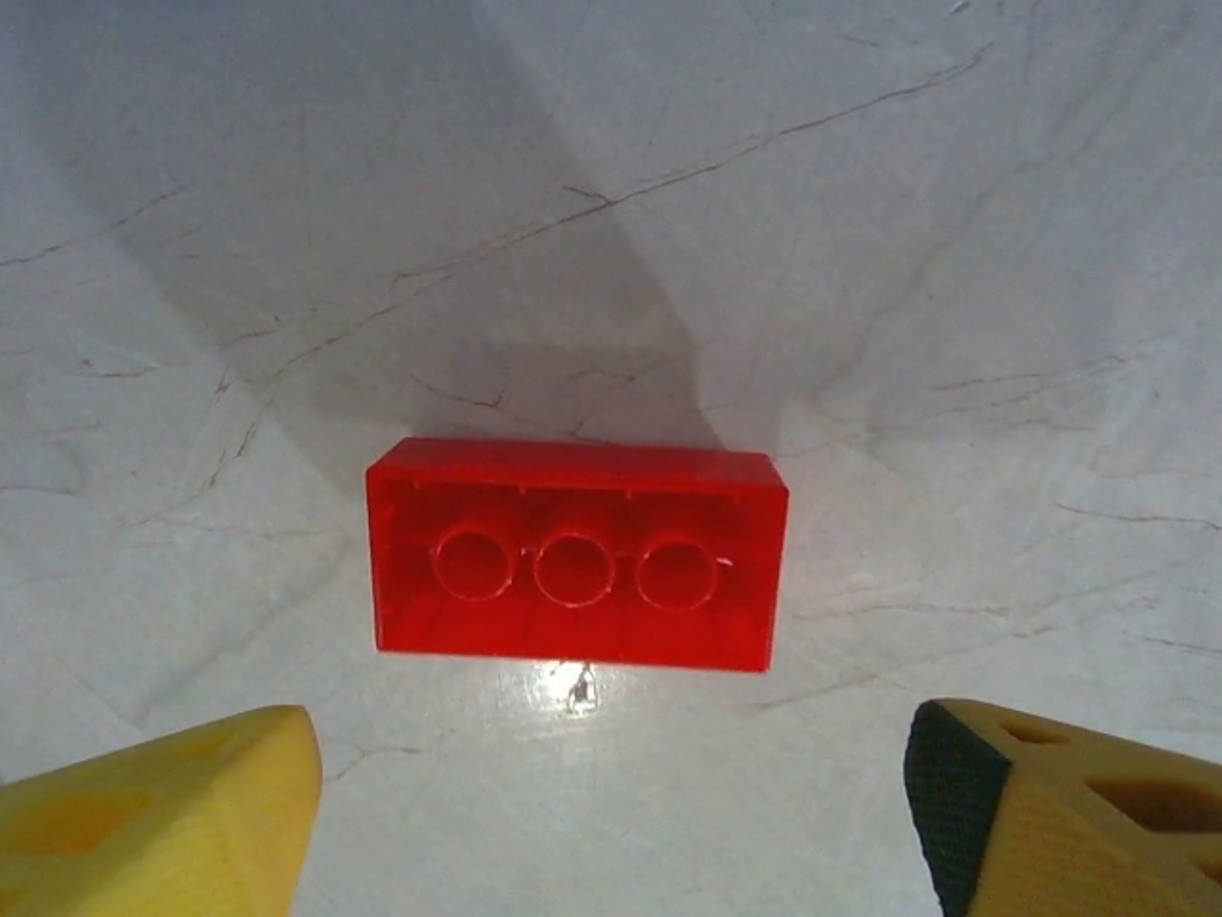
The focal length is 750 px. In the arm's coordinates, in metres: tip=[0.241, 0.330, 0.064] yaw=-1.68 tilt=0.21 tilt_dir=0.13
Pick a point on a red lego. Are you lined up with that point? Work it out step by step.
Red lego: pixel (577, 554)
Spot straight below the gripper: (621, 637)
Error right in the image ≈ -0.007 m
Error up in the image ≈ 0.014 m
Image right, in the arm's axes = (cos(yaw), sin(yaw)) = (cos(-1.68), sin(-1.68)) = (-0.109, -0.994)
Image up, in the arm's axes = (-sin(yaw), cos(yaw)) = (0.994, -0.109)
Move = error right × image right + error up × image up = -0.007 × (-0.109, -0.994) + 0.014 × (0.994, -0.109) = (0.015, 0.005) m
Goal = tip + move = (0.241, 0.330) + (0.015, 0.005) = (0.256, 0.335) m
Distance to move = √(0.015² + 0.005²) = 0.016 m
Lined up (within 0.02 m)? 0.016 < 0.02, so yes
